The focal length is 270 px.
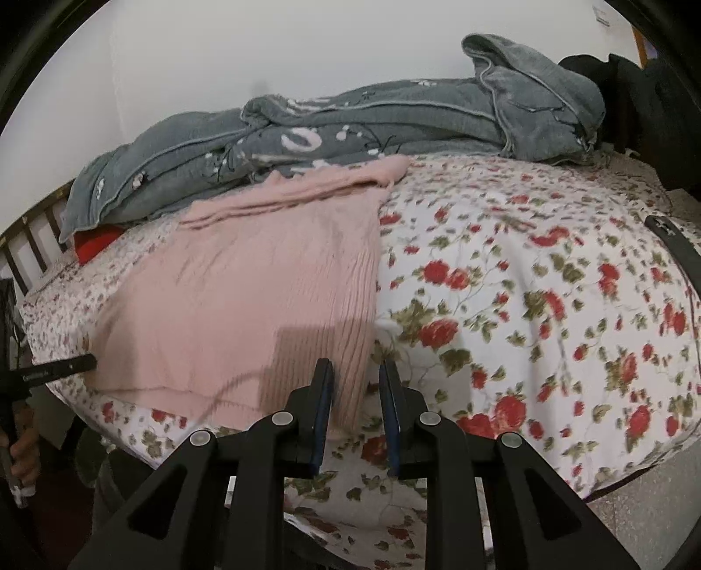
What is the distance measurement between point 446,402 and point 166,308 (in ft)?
0.790

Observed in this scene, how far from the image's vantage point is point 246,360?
0.520 feet

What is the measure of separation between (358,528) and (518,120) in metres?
0.676

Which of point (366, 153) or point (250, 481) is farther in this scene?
point (366, 153)

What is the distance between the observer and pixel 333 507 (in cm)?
10.6

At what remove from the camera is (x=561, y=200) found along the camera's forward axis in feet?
0.771

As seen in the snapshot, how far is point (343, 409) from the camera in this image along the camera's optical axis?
0.122m

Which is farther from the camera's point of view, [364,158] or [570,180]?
[364,158]

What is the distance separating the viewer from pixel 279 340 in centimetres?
16.0

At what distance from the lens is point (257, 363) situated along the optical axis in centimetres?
15.6

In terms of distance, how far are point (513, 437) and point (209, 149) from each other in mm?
785

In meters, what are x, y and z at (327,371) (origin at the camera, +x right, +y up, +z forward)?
(-0.012, -0.031, 0.111)

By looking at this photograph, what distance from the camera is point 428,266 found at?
17.4 cm

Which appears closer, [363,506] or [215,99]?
[363,506]

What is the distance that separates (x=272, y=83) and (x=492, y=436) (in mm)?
1067

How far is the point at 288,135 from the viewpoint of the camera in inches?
20.69

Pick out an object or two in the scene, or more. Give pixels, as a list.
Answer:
- dark strap (675, 246)

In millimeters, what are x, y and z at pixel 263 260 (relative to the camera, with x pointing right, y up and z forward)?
(-77, 32, 216)
